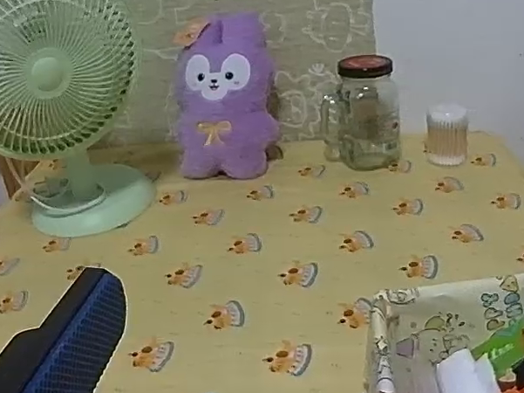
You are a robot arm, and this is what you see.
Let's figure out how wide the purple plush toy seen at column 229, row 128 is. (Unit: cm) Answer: My estimate is 12.4 cm.
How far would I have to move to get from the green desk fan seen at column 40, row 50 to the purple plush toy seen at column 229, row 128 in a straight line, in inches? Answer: Estimated: 10.9 in.
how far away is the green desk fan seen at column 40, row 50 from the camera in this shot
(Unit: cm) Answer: Roughly 47.2 cm.
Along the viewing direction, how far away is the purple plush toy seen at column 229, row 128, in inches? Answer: The depth is 27.1 in.
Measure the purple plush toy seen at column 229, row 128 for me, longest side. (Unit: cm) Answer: It's 21.9 cm long.
